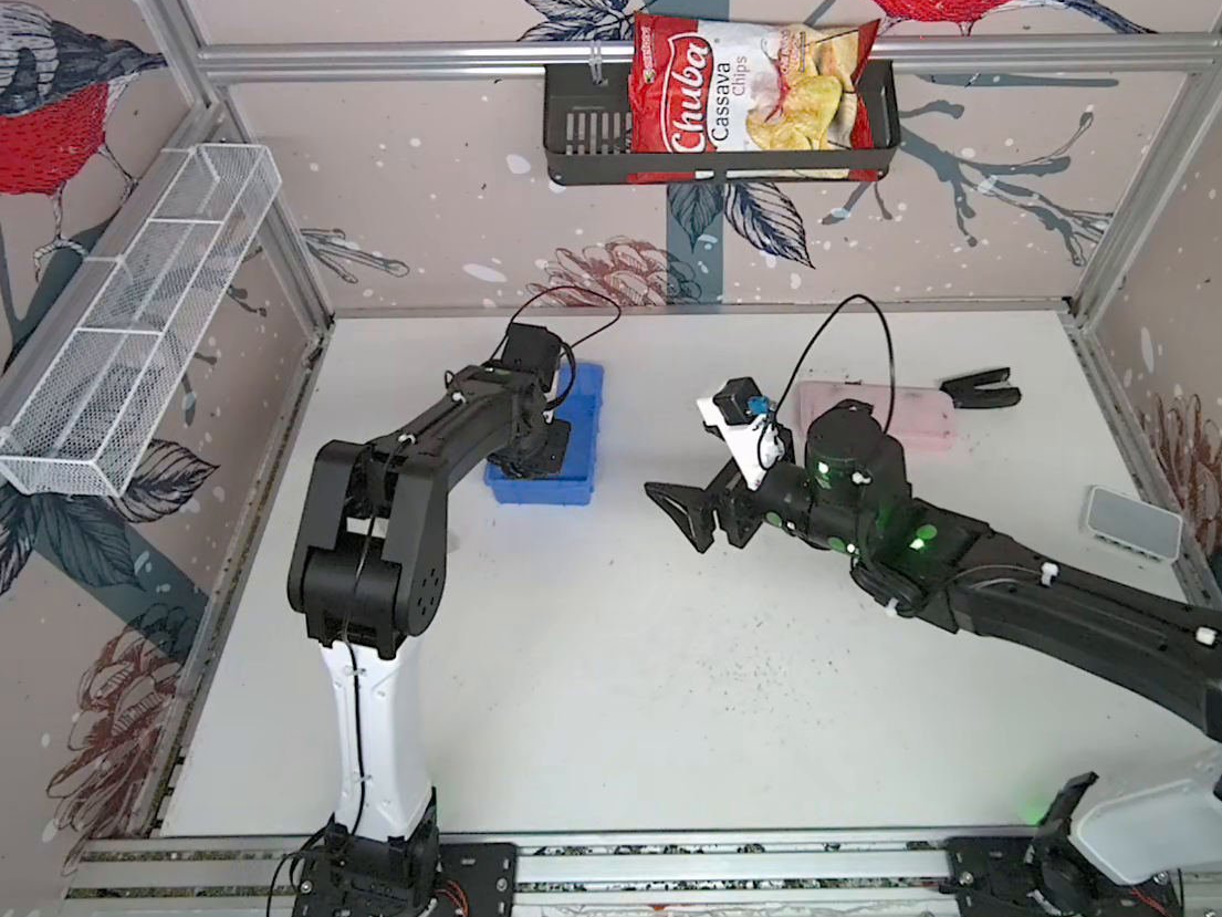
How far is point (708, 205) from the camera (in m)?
1.149
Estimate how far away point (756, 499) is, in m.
0.688
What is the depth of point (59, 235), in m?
0.765
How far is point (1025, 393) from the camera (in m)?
1.115
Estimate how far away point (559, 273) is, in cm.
122.8
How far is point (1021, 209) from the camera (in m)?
1.150
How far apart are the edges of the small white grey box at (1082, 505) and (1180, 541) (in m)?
0.117
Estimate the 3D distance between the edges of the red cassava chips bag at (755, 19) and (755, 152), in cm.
13.7
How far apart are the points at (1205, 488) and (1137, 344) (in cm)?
23.3
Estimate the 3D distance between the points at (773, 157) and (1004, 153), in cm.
37.7
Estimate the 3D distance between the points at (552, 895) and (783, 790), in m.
0.244
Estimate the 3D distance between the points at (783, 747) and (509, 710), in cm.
29.2
